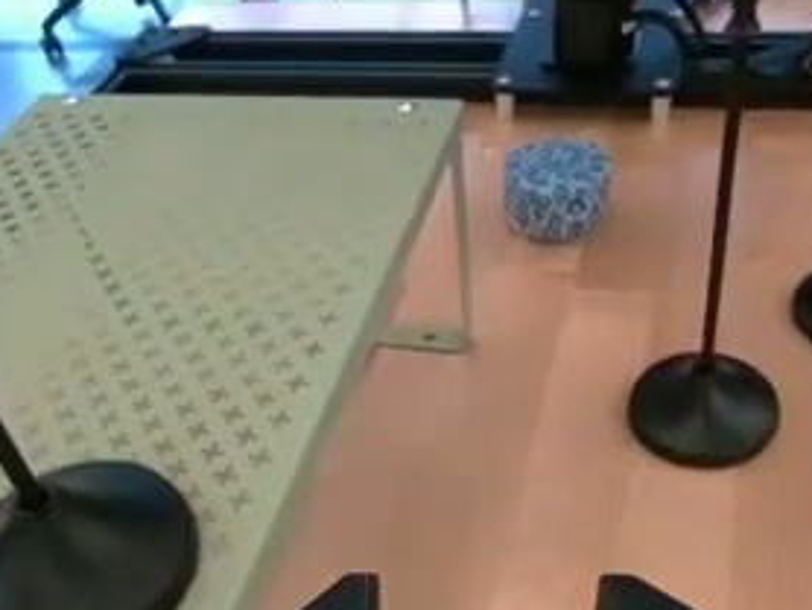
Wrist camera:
Q: Which way should I slide the crop box to centre the black candle stick holder seen at (x=74, y=561), right or left?
A: left
Q: Would you be wrong to say the black candle stick holder seen at (x=74, y=561) is in neither the centre nor the left of the picture?
A: yes
